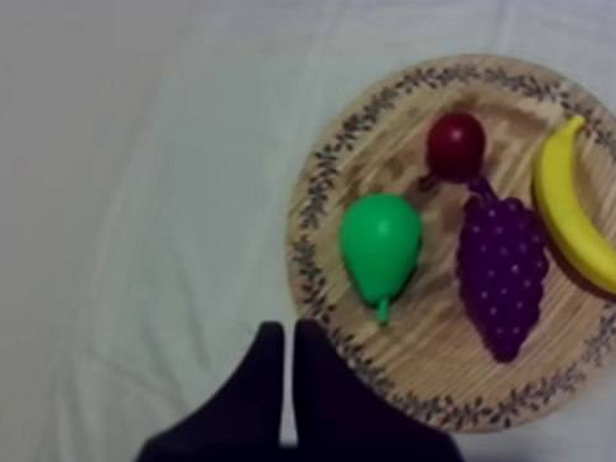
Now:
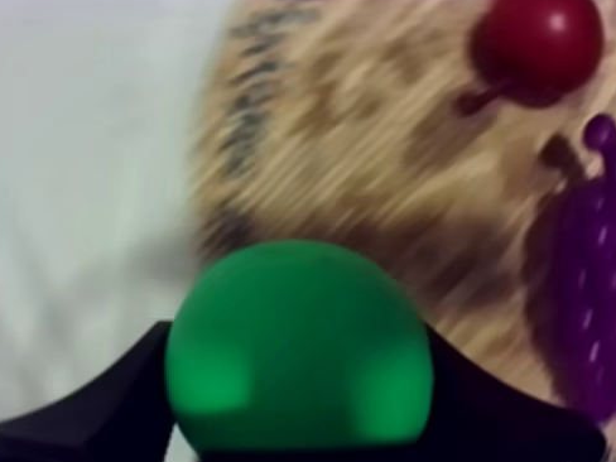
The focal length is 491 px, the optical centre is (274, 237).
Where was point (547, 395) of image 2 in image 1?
[479, 349]
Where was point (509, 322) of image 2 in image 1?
[450, 301]
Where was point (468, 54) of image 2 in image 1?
[426, 160]
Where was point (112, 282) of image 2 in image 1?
[237, 288]
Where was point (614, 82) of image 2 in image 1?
[507, 164]
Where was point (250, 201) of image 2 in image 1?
[314, 239]
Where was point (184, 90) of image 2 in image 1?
[286, 186]
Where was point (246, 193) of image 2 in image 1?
[312, 236]
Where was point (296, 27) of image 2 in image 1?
[341, 153]
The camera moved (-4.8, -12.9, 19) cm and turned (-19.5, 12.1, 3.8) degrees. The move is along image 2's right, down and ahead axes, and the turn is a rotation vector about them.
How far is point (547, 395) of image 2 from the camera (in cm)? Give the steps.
Match in image 1: (479, 349)
Lens distortion: too large to triangulate
Estimated depth ~ 20.4 cm
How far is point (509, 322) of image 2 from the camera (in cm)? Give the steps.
Match in image 1: (450, 301)
Lens distortion: too large to triangulate
Estimated depth ~ 20.7 cm
